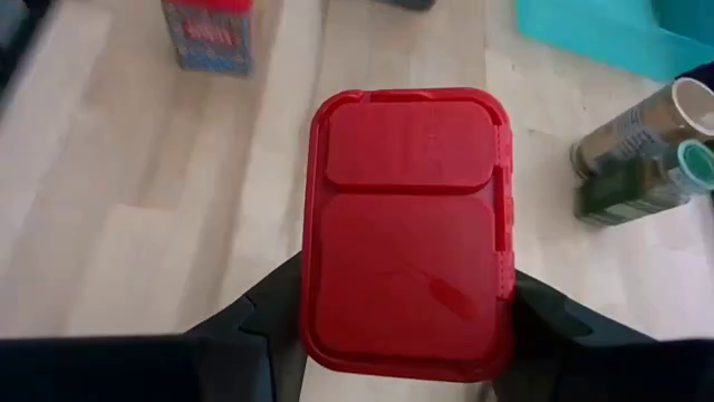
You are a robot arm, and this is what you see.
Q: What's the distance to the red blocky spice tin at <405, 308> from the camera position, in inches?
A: In this image, the depth of the red blocky spice tin at <405, 308> is roughly 3.0 in.
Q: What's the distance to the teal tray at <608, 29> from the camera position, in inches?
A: In this image, the depth of the teal tray at <608, 29> is roughly 16.7 in.
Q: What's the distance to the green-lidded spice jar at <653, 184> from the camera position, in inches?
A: In this image, the depth of the green-lidded spice jar at <653, 184> is roughly 11.9 in.
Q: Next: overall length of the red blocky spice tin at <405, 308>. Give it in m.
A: The longest side of the red blocky spice tin at <405, 308> is approximately 0.064 m.
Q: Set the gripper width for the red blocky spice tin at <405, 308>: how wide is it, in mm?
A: The span of the red blocky spice tin at <405, 308> from edge to edge is 46 mm.
